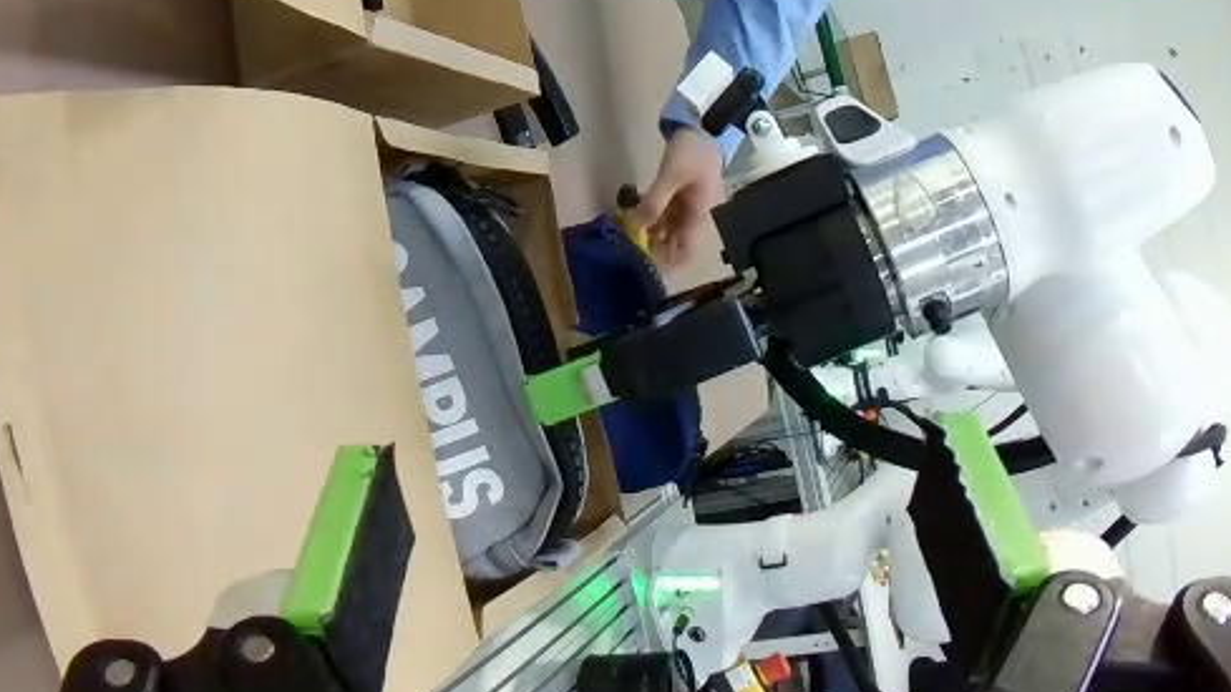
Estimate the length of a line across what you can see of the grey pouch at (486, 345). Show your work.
Actual size ≈ 20.7 cm
Edge pixels: (450, 171), (533, 567)
Size in the image = √((533 − 450)² + (567 − 171)²) = 405 px
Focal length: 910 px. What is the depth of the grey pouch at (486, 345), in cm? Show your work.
Distance = focal length × actual size ÷ size in the image = 910 × 20.7 ÷ 405 = 46.5 cm
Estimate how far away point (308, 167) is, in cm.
35.3
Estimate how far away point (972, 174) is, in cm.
38.6
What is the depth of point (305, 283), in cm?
33.7
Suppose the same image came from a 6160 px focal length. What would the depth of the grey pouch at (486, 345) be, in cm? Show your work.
Distance = focal length × actual size ÷ size in the image = 6160 × 20.7 ÷ 405 = 314.8 cm
